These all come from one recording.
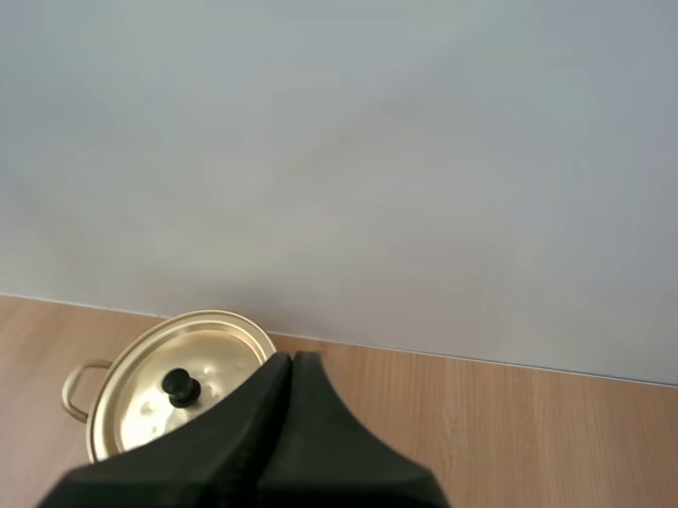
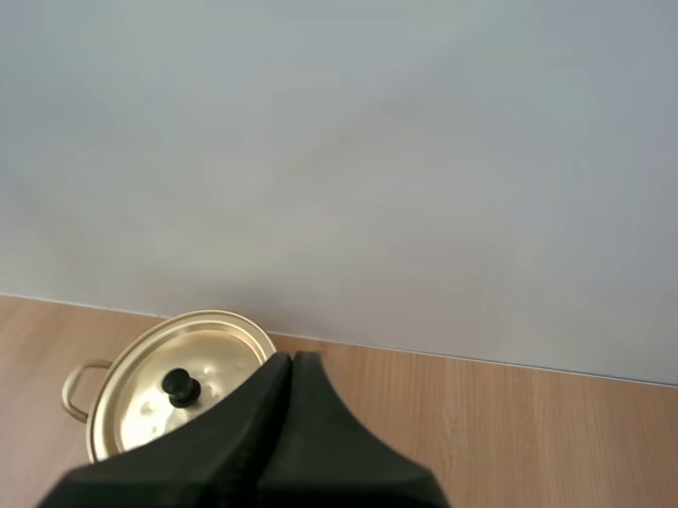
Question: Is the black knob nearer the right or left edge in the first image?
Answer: left

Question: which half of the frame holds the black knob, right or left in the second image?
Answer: left

